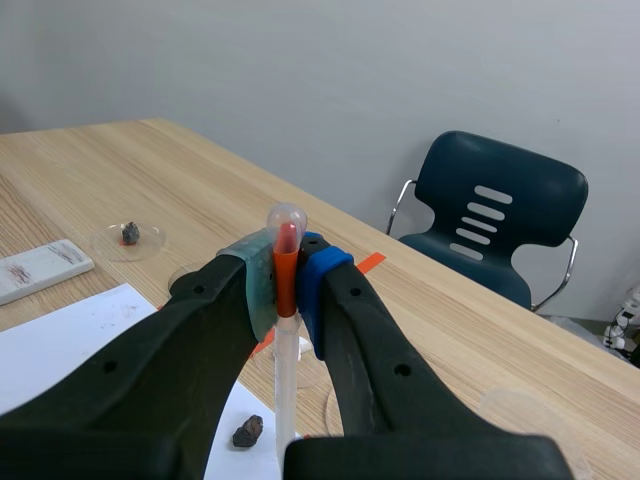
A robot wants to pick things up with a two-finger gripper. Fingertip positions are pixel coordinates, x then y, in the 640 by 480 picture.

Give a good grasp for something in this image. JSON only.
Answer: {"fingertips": [[222, 432], [273, 438]]}

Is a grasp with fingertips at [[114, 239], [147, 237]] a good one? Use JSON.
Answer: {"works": true}

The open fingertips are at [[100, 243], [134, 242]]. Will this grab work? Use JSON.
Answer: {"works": false, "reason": "finger_hits_object"}

